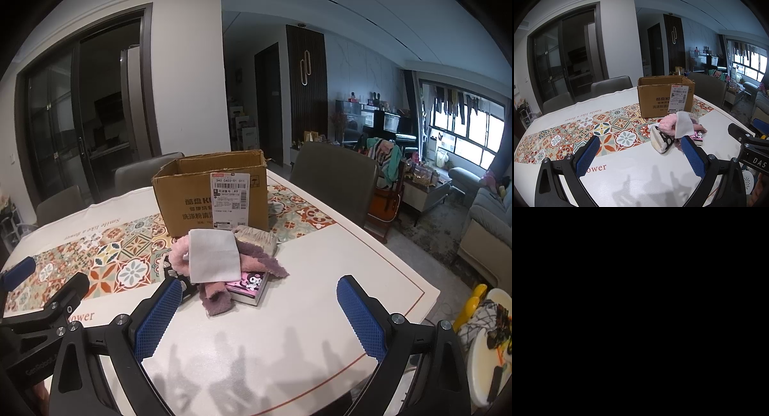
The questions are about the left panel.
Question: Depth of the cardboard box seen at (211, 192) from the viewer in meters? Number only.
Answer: 0.37

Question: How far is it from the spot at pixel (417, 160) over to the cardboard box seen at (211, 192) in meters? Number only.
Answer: 2.87

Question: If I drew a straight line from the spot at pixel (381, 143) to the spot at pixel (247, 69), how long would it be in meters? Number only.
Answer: 3.24

